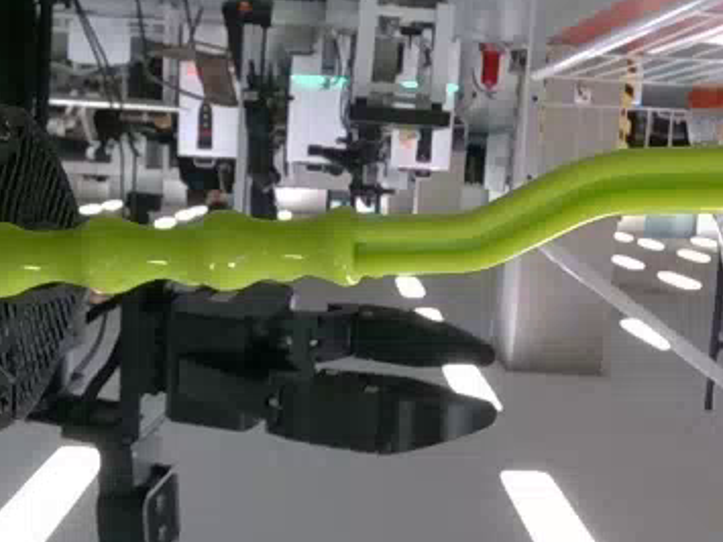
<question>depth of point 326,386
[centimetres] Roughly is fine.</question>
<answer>35</answer>
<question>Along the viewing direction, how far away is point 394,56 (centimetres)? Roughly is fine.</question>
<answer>416</answer>
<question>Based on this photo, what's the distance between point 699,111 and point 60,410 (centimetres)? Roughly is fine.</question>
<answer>60</answer>
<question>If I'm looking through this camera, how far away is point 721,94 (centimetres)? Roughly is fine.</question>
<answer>71</answer>
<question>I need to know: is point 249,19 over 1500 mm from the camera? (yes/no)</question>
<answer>Yes</answer>
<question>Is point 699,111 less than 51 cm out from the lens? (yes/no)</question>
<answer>No</answer>
